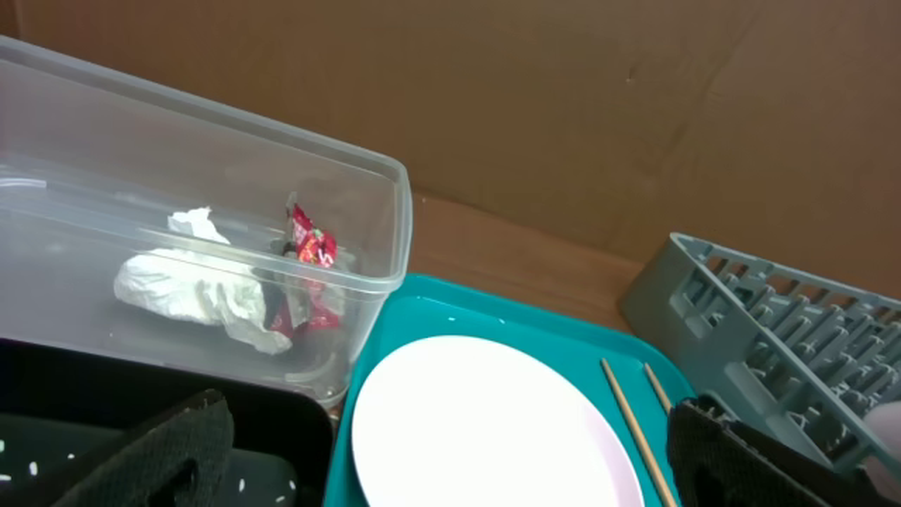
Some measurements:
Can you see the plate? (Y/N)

Y

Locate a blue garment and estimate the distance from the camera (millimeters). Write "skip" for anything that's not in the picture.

skip

